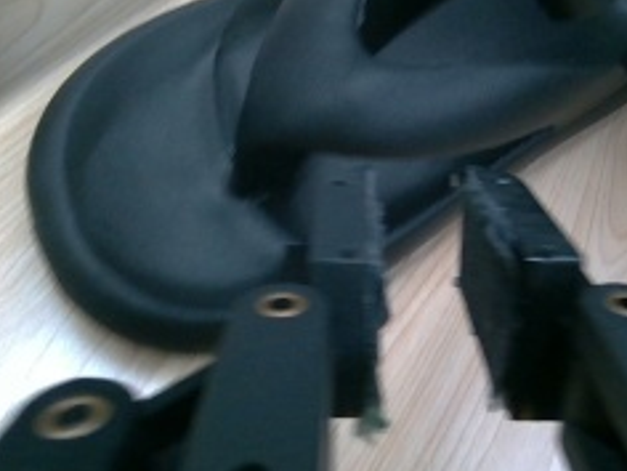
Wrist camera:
Depth comparison of the point at [548, 427] and the point at [136, 214]: the farther is the point at [548, 427].
The range from the camera to the point at [623, 405] is 60 mm.
Of the pair the point at [22, 208] and the point at [556, 360], the one farther out is the point at [22, 208].
